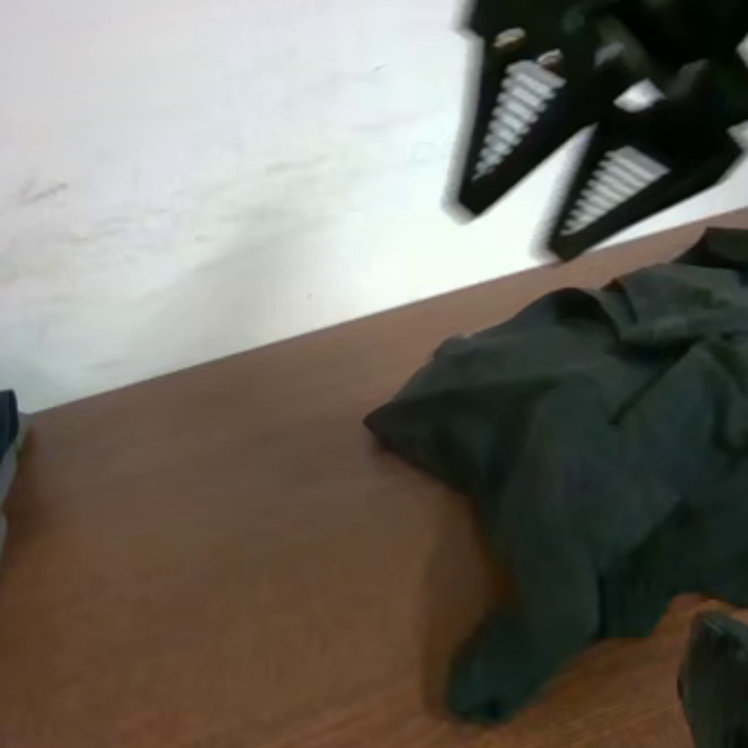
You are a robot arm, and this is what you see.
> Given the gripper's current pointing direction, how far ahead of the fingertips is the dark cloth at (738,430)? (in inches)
About 9 inches along the axis.
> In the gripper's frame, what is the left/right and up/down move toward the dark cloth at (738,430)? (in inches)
Shift 8 inches right and 4 inches down.
